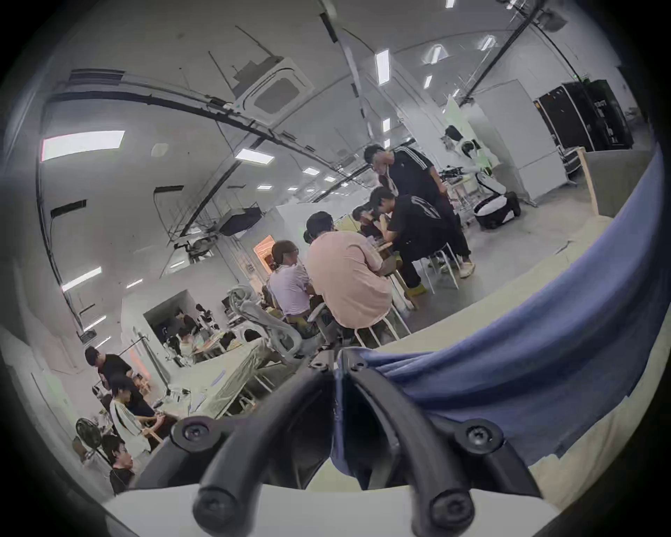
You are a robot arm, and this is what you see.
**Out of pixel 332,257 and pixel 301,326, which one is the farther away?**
pixel 301,326

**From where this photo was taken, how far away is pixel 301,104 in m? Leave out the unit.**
4.52

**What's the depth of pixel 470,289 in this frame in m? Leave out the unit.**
1.59

